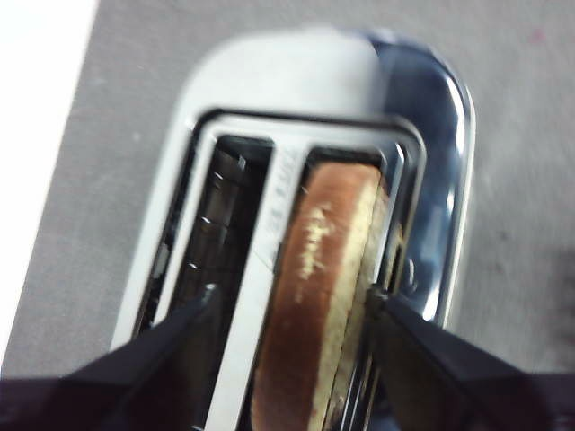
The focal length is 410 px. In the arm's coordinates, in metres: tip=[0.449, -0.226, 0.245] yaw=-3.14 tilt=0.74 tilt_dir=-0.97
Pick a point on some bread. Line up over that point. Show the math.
Bread: pixel (317, 296)
Where the gripper would land: (293, 298)
Error right in the image ≈ 0.010 m
Error up in the image ≈ 0.000 m
Image right, in the arm's axes = (cos(yaw), sin(yaw)) = (cos(-3.14), sin(-3.14)) = (-1.000, -0.002)
Image up, in the arm's axes = (-sin(yaw), cos(yaw)) = (0.002, -1.000)
Move = error right * image right + error up * image up = 0.010 * (-1.000, -0.002) + 0.000 * (0.002, -1.000) = (-0.010, 0.000) m
Goal = tip + move = (0.449, -0.226) + (-0.010, 0.000) = (0.439, -0.226) m
Length of the move = sqrt((-0.010)^2 + 0.000^2) = 0.010 m
Lined up already (within 0.02 m)? 0.010 < 0.02, so yes
